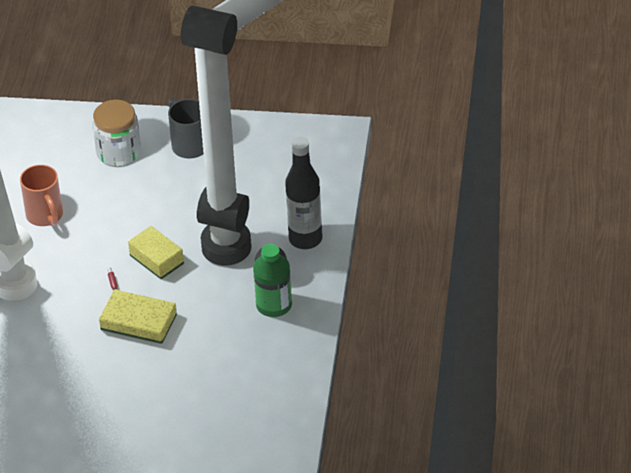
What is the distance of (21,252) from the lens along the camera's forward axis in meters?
4.57

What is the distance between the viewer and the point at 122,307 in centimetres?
457.1

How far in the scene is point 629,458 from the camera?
17.869 feet

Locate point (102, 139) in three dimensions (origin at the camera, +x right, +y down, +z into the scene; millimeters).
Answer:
(-382, -175, 4807)

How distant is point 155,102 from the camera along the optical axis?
6243 millimetres

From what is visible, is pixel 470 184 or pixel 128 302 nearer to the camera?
pixel 470 184

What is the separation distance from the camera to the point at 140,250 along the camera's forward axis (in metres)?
4.65

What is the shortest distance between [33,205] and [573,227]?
1599 mm

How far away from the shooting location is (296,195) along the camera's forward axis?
15.082 ft

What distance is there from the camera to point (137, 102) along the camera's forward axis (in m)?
6.24

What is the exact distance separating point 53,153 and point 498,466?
119.2 cm

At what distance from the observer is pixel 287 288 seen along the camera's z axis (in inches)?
179.14

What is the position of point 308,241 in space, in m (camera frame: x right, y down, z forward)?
(-0.012, 0.009, 4.678)

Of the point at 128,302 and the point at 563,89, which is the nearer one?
the point at 128,302

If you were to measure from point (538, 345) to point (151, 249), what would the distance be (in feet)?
4.22

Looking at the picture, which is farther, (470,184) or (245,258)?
(245,258)

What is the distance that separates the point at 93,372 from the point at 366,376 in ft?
4.00
